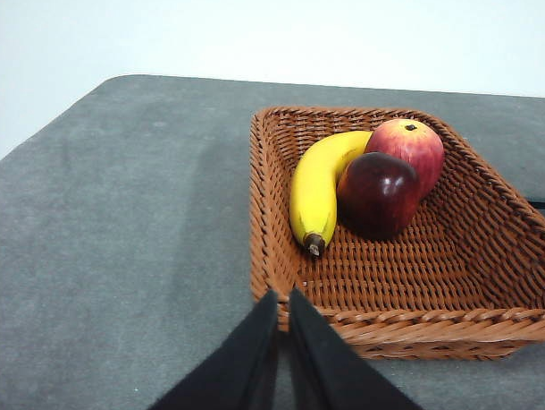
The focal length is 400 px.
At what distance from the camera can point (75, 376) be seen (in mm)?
229

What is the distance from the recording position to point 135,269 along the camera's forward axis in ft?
0.991

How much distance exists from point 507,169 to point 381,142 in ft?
0.711

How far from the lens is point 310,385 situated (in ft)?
0.273

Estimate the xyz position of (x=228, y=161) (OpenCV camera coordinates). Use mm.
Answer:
(-49, -48, 452)

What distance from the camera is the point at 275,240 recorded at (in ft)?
0.818

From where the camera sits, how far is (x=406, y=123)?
1.165ft

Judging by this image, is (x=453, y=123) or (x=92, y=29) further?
(x=92, y=29)

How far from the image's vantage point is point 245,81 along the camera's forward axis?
27.91 inches

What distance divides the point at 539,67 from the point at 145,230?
2.314 feet

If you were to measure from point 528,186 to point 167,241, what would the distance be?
37.9 centimetres

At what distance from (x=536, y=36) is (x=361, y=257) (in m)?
0.596

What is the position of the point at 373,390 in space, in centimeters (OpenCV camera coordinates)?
(1.8, 3.3, 7.1)

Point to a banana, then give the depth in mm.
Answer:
[317,190], 307 mm

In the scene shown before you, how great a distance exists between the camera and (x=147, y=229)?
0.342m

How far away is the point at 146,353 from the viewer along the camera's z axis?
242mm

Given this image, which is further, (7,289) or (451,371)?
(7,289)
